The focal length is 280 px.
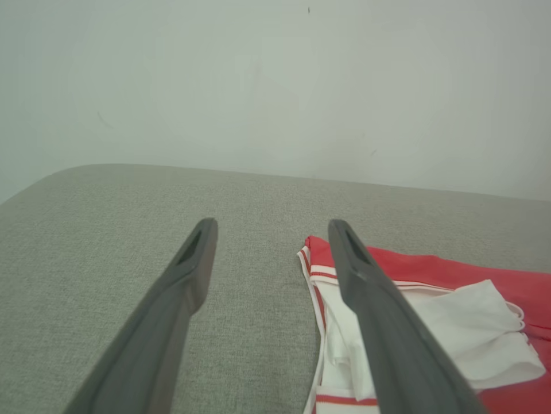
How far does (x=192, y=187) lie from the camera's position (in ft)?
1.257

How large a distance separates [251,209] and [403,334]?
11.16 inches

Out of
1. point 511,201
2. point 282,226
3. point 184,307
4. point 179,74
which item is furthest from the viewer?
point 179,74

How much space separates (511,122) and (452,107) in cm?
14.4

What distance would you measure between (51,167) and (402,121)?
0.793 m

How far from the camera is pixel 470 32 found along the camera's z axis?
53.0cm

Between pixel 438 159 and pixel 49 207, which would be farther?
pixel 438 159

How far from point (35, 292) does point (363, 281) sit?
10.32 inches

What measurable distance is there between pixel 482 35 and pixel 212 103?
530mm

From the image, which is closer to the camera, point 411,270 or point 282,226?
point 411,270

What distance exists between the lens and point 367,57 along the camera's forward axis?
1.796 feet

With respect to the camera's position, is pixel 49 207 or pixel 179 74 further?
pixel 179 74

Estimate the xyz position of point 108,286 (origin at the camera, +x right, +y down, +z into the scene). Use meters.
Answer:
(-0.139, 0.066, 0.222)

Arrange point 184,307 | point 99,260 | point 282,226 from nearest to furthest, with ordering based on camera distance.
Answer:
point 184,307
point 99,260
point 282,226

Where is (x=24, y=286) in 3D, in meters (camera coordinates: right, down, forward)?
(-0.210, 0.066, 0.215)

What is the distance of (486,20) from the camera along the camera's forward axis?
52.0 cm

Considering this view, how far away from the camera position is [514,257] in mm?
308

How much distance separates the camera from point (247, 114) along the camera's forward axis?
59.1 cm

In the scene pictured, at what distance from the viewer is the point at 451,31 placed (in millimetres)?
528

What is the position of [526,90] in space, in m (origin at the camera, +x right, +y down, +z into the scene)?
(0.516, -0.239, 0.580)

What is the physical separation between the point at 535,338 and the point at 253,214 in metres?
0.274

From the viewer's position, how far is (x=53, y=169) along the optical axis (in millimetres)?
619

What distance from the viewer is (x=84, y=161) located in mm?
615
